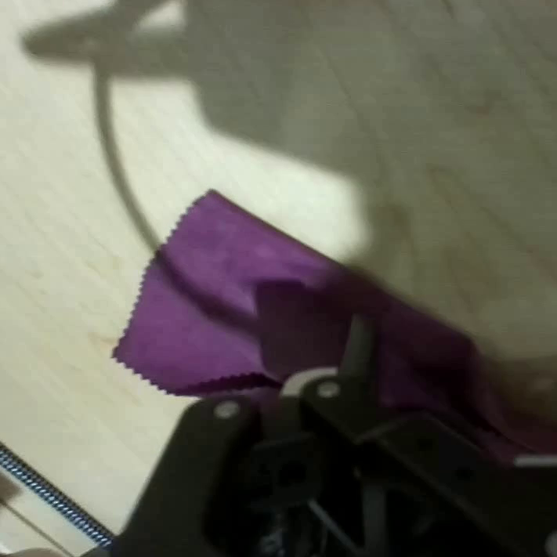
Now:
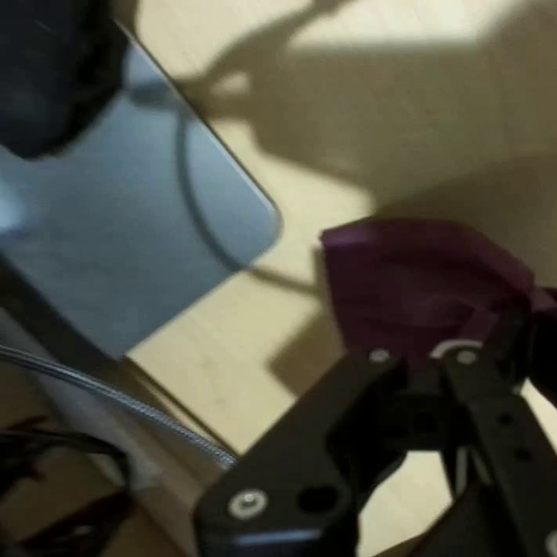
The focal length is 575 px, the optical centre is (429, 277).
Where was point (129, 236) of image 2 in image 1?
out of view
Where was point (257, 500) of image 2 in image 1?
on the gripper
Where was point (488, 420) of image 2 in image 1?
on the gripper
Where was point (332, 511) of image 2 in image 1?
on the gripper
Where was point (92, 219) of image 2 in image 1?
out of view
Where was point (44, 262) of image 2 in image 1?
out of view
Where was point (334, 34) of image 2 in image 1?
out of view
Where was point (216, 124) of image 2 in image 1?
out of view
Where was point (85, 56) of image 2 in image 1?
out of view
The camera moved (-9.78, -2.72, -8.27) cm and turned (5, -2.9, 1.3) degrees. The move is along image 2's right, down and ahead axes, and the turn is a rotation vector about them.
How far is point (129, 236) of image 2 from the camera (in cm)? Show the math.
Match in image 1: out of view, so can't triangulate
Depth ≈ 28.8 cm
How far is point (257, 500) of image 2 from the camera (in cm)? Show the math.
Match in image 1: it moves with the camera, so can't triangulate
Depth ≈ 8.5 cm
